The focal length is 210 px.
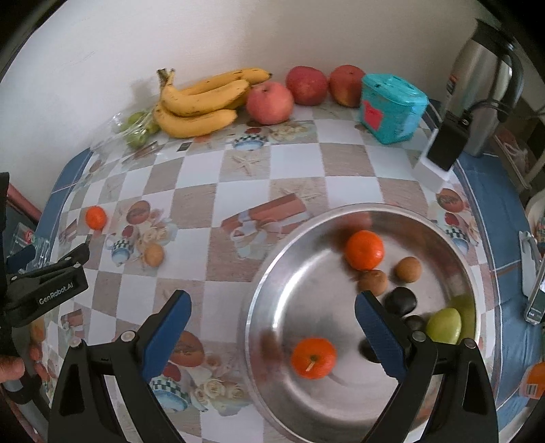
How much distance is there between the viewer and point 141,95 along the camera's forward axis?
0.343m

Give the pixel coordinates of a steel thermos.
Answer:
[484, 85]

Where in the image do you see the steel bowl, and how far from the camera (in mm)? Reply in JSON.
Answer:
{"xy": [269, 283], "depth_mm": 174}

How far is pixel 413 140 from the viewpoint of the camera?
25.4cm

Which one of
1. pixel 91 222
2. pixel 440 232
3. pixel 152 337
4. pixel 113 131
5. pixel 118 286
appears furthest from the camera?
pixel 113 131

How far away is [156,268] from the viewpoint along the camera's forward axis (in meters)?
0.225

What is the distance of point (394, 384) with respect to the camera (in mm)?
136

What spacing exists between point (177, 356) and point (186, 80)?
1.608 ft

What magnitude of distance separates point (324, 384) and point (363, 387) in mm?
40

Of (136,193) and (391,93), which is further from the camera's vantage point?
(136,193)

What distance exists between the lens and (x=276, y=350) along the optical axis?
16.8 cm

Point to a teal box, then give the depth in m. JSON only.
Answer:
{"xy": [392, 109], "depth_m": 0.197}

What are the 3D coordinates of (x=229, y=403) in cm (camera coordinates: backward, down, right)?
(-15.2, 16.6, -4.1)

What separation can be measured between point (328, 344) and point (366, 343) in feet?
0.150

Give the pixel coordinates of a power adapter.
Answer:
(443, 150)

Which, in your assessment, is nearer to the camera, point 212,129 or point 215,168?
point 215,168

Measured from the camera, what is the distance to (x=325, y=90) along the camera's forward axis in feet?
0.926

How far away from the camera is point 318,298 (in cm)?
18.6

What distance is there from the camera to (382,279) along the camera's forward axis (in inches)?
6.42

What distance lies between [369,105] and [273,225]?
0.218 meters

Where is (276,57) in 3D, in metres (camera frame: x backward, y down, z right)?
(-0.296, -0.342, 0.010)
